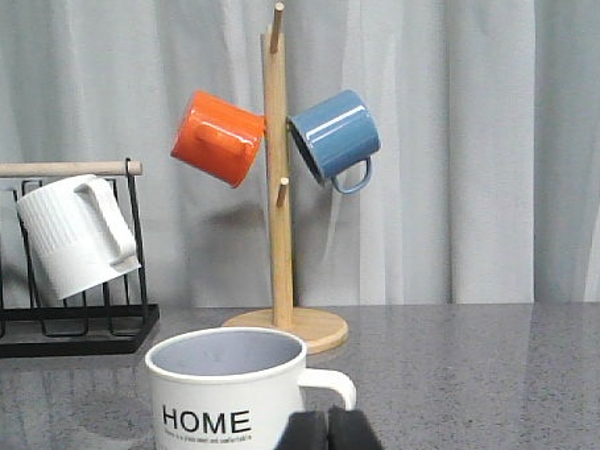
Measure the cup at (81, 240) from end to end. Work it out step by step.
Real span: about 9.8 cm
Opposite edges: (55, 181), (100, 283)
Span in pixels = sqrt((100 - 55)^2 + (283 - 181)^2) = 111 px
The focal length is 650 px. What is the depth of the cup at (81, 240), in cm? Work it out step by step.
Distance from the camera = focal length * real span / span in pixels = 650 * 9.8 / 111 = 57.4 cm
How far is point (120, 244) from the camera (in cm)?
57.7
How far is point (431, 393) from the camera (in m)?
0.510
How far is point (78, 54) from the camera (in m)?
0.721
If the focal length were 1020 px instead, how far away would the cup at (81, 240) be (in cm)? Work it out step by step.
Distance from the camera = focal length * real span / span in pixels = 1020 * 9.8 / 111 = 90.1 cm
